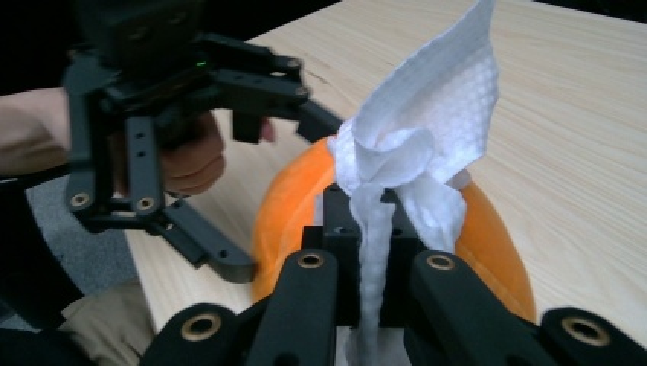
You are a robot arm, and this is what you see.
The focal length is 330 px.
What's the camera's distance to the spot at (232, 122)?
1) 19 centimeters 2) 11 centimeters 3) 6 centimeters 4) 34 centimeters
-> 1
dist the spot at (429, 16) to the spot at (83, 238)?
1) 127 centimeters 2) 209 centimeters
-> 1
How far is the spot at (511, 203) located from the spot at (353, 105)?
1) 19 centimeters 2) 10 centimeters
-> 1
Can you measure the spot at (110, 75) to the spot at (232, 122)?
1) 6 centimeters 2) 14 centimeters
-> 1
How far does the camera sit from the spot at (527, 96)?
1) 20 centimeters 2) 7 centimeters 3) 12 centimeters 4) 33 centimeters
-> 4
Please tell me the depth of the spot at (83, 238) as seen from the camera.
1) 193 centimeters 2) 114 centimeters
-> 2
